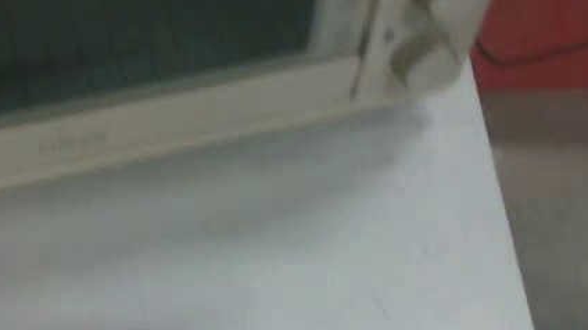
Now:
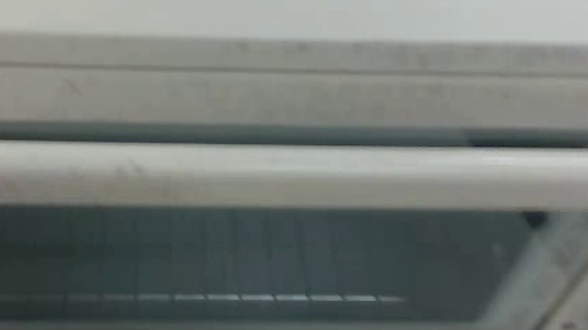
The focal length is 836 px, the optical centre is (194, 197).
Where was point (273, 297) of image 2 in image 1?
[117, 66]
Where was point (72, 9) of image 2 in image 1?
out of view
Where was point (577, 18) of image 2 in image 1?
out of view
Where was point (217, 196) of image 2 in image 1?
out of view
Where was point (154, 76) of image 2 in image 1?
out of view
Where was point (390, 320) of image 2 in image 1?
[230, 65]
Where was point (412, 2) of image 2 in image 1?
out of view
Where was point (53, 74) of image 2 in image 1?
out of view
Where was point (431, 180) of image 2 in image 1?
out of view
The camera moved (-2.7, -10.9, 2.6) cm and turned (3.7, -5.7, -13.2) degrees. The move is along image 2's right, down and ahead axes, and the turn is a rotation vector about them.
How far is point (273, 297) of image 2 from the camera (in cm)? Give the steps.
Same point in image 1: (117, 66)
Lens distortion: small
With the camera's turn undone = (117, 66) rotated by (-3.7, 5.7, 13.2) degrees = (225, 116)
Disparity in y = 116 - 297 = -181 px
Pixels from centre = 116 - 197 = -81 px
Depth = (focal length × move down - pixels from centre × move ahead) / disparity = (836 × (-10.9) - (-81) × 2.6) / (-181) = (-9112.4 - (-210.6)) / (-181) = -8901.8 / (-181) = 49.2 cm
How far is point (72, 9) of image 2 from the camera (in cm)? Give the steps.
Same point in image 1: out of view, so can't triangulate
Depth ≈ 32.8 cm
